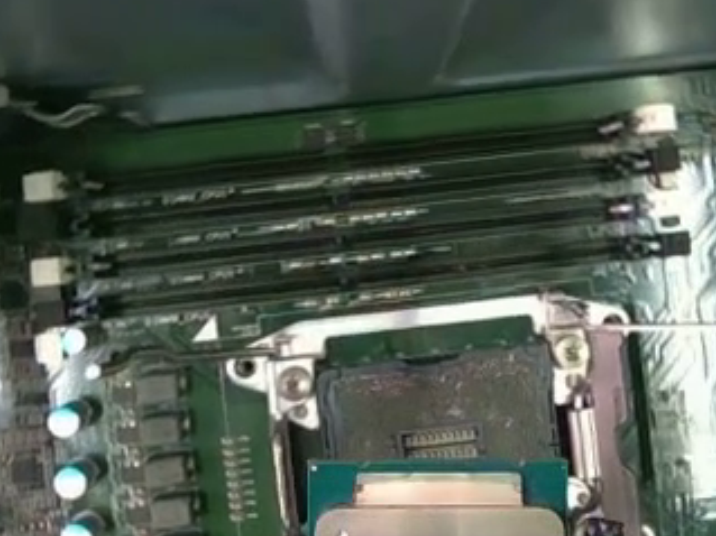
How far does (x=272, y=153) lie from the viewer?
0.228 metres

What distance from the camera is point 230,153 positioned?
0.229m

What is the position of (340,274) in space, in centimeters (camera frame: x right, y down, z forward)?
(-0.4, 0.2, 22.6)

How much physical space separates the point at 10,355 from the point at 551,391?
0.452ft

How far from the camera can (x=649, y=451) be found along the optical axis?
0.751ft

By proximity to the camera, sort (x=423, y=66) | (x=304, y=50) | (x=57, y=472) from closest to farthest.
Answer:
(x=304, y=50) → (x=423, y=66) → (x=57, y=472)

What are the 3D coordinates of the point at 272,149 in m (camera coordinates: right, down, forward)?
(-0.022, -0.031, 0.228)

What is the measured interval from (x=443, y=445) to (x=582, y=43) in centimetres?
10.4

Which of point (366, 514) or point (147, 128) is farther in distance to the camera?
point (147, 128)

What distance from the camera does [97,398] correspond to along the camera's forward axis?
23.0 centimetres

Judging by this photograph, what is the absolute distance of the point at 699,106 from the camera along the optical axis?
228mm

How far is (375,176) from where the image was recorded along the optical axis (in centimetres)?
22.7

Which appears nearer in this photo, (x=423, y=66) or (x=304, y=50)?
(x=304, y=50)

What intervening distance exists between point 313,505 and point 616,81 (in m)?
0.134

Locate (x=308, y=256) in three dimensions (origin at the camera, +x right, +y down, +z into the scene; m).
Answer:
(-0.012, -0.003, 0.228)

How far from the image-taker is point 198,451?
0.753 feet

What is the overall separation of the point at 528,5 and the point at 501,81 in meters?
0.069

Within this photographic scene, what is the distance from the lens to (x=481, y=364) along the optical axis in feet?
0.741

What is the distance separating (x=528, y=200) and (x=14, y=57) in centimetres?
12.5

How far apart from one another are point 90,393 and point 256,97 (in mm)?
86

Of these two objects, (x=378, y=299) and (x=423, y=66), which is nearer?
(x=423, y=66)

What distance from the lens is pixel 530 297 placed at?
227 millimetres

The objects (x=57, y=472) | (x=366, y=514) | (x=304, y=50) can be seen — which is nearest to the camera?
(x=366, y=514)
